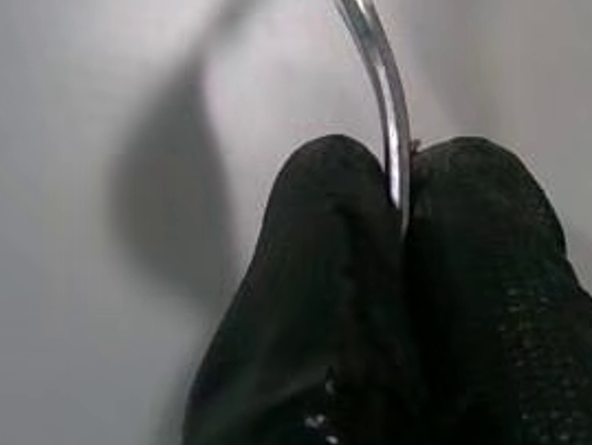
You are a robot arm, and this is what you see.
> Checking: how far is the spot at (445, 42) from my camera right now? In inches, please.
Measured from the camera, the spot at (445, 42) is 5.2 inches away.
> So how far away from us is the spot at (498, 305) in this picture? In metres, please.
The range from the camera to the spot at (498, 305) is 0.068 metres.
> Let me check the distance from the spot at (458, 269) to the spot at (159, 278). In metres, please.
The Euclidean distance from the spot at (458, 269) to the spot at (159, 278) measures 0.056 metres.
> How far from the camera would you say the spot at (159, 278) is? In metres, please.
The spot at (159, 278) is at a depth of 0.119 metres.
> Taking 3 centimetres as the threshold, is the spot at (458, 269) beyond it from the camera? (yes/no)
yes
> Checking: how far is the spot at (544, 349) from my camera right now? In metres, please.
The depth of the spot at (544, 349) is 0.065 metres.
